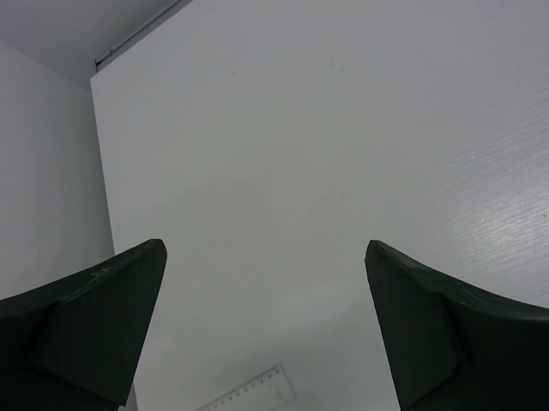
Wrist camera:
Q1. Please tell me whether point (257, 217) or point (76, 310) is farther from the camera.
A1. Point (257, 217) is further away.

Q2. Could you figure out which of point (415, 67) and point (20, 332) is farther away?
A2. Looks like point (415, 67).

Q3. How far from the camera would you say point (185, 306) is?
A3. That's 379 mm.

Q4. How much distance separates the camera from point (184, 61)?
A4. 459 mm, roughly.

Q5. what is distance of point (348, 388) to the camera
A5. It's 291 mm away.

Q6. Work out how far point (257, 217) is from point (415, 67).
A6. Looks like 216 mm.

